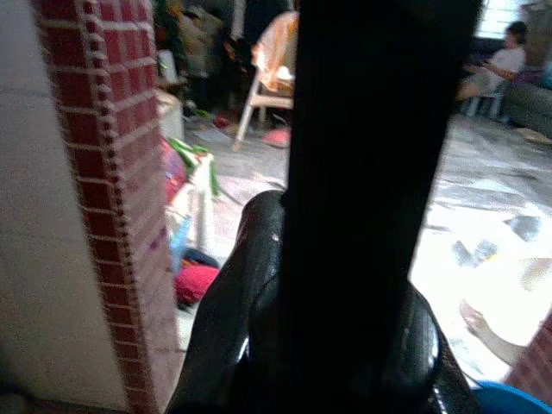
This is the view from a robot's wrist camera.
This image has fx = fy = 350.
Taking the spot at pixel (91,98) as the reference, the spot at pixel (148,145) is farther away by 6.0 inches.
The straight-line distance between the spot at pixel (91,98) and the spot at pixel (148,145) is 6.2 inches.
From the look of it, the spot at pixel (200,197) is 48.2 inches from the camera.
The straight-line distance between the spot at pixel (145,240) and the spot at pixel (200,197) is 23.4 inches.
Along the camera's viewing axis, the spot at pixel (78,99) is 18.2 inches out.
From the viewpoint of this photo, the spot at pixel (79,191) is 21.0 inches away.
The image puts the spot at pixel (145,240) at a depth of 25.1 inches.
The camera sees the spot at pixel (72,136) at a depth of 19.3 inches.
